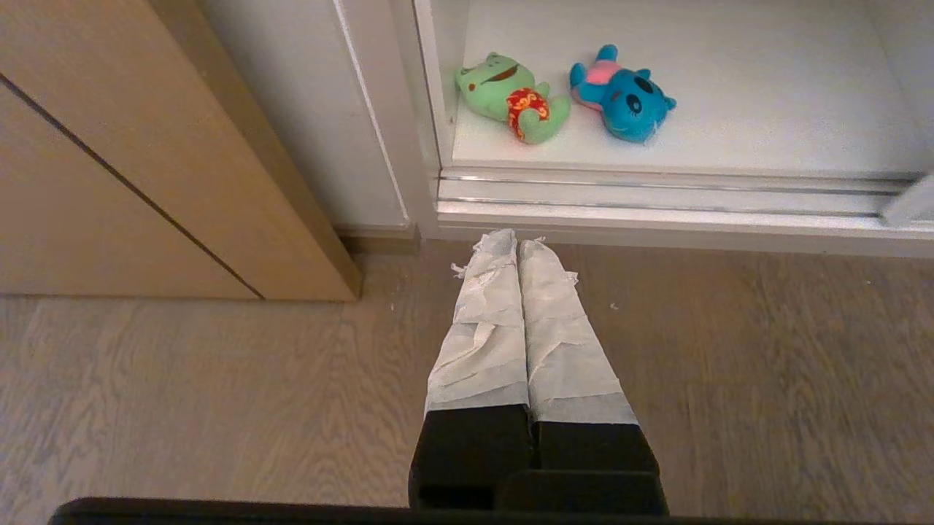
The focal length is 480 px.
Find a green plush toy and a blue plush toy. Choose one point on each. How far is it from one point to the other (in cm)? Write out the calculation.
Green plush toy: at (504, 95), depth ≈ 75.7 cm
Blue plush toy: at (614, 90), depth ≈ 73.6 cm
Offset in the image plane ≈ 17.0 cm
Depth offset = 75.7 - 73.6 = 2.1 cm
Distance = sqrt(offset in the image plane^2 + depth offset^2) = sqrt(17.0^2 + 2.1^2) = 17.1 cm
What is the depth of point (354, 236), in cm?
77.8
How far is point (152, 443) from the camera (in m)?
0.707
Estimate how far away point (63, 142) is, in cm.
43.2
